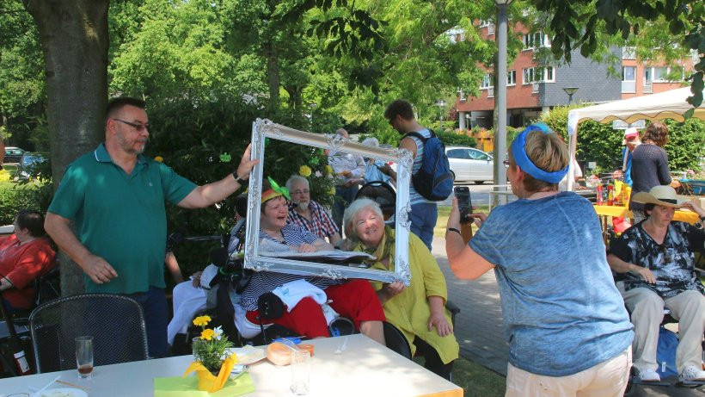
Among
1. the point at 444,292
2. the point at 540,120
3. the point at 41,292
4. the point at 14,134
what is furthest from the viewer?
the point at 14,134

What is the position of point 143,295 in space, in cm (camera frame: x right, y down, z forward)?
(-125, 58, 388)

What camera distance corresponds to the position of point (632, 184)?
891 centimetres

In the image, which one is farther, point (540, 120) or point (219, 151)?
point (540, 120)

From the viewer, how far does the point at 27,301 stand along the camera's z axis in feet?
18.1

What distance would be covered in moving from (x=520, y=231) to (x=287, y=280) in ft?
6.46

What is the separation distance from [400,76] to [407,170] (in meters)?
9.80

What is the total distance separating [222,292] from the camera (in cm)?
423

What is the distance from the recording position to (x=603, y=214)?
31.9 feet

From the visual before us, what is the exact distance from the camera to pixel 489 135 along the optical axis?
3903 centimetres

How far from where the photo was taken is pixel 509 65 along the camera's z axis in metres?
16.8

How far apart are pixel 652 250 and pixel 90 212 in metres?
4.12

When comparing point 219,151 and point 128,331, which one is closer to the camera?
point 128,331

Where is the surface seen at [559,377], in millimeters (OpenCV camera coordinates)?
(866, 749, 2715)

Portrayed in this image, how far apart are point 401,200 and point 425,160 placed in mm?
1230

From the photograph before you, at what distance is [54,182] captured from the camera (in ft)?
14.5

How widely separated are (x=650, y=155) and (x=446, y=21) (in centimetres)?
665

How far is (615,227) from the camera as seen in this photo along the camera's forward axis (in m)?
10.3

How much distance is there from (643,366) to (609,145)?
23924 mm

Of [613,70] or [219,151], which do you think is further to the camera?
[613,70]

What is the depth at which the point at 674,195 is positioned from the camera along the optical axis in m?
5.10

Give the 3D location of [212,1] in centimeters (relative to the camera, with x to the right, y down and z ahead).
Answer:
(-600, -846, 2786)

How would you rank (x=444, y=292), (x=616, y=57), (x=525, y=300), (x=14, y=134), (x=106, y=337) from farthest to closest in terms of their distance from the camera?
(x=14, y=134)
(x=616, y=57)
(x=444, y=292)
(x=106, y=337)
(x=525, y=300)
